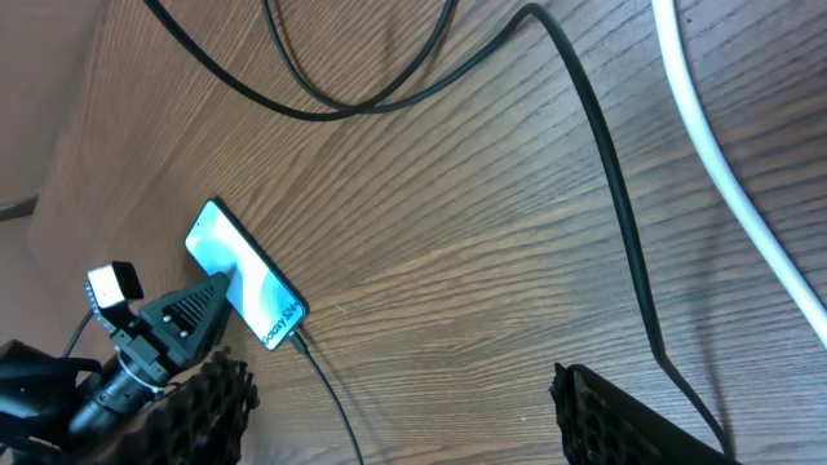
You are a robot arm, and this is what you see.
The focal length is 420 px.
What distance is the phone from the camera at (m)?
0.435 m
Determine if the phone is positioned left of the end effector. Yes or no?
Yes
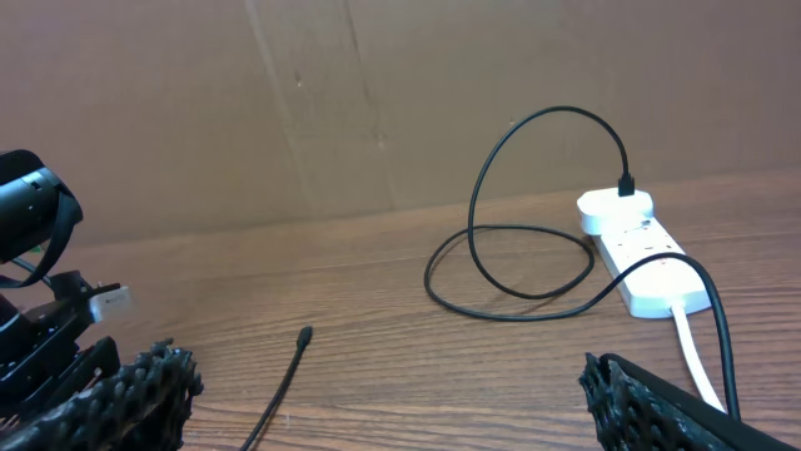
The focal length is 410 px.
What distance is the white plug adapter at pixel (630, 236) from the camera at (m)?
0.399 m
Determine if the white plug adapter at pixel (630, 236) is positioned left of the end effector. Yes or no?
No
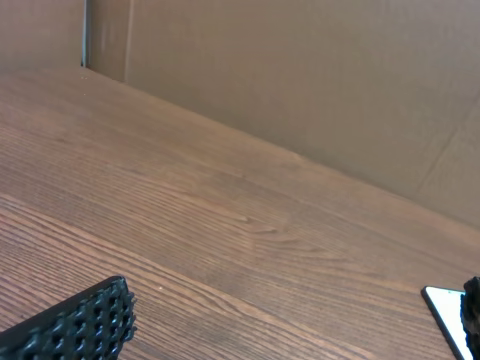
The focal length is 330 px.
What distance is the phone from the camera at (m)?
0.383 m
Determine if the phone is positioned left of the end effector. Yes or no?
No
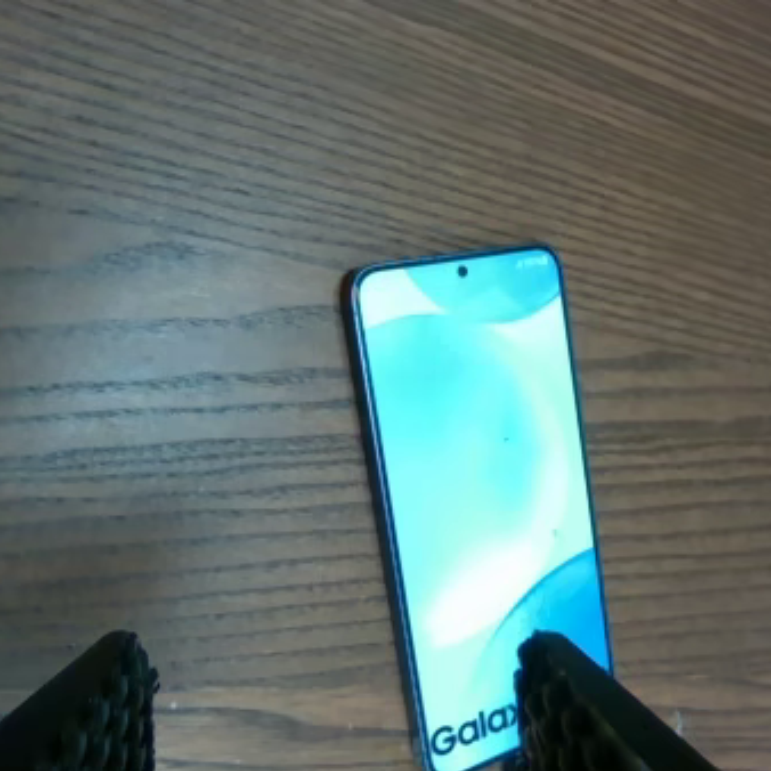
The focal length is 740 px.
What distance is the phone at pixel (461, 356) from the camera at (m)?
0.225 m
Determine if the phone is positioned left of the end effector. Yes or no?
No
